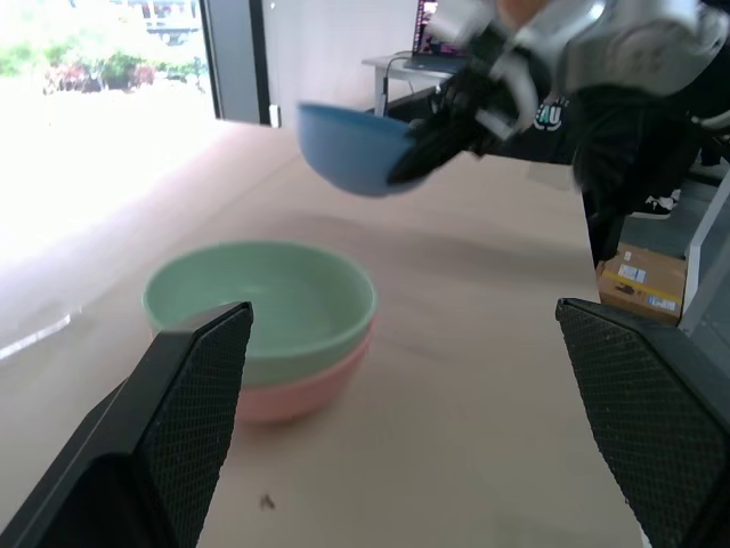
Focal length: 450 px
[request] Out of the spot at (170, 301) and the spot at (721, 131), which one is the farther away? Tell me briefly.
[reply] The spot at (721, 131) is further away.
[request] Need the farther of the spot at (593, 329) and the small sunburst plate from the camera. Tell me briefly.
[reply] No small sunburst plate in view, so I can't say.
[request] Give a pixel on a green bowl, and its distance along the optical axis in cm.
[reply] (264, 299), 32.1cm
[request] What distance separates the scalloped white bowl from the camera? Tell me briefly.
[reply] I don't see any scalloped white bowl in this image.
